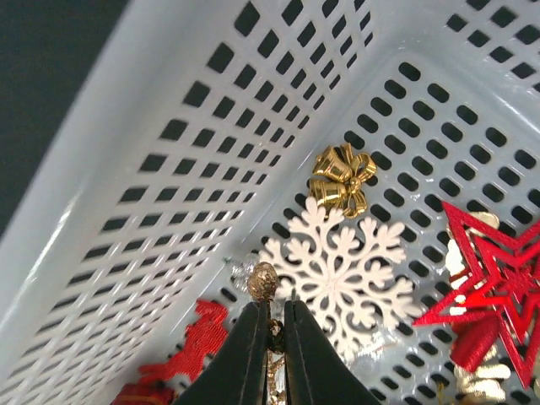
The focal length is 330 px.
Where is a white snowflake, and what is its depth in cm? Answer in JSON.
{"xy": [342, 282], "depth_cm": 16.0}
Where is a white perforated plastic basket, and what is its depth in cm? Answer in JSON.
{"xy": [177, 164], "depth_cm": 9.3}
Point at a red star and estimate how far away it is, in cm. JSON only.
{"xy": [515, 282], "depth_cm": 14.5}
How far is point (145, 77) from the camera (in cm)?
6.8
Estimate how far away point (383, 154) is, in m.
0.153
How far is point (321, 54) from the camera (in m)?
0.112
